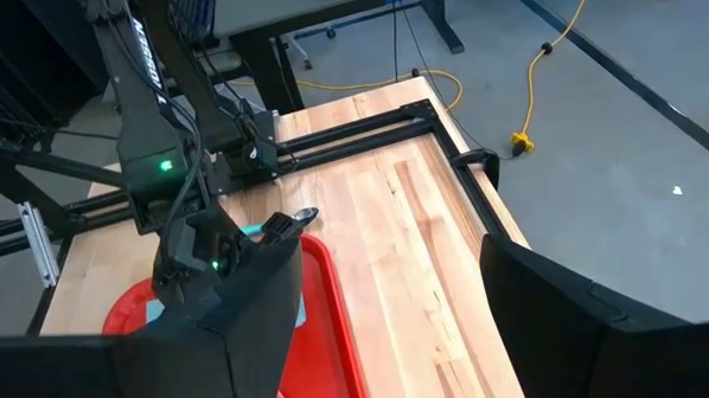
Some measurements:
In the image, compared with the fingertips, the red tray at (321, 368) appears lower.
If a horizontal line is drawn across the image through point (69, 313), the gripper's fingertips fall above it.
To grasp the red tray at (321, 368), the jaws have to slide left.
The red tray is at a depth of 49.6 centimeters.
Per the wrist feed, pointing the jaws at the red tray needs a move down.
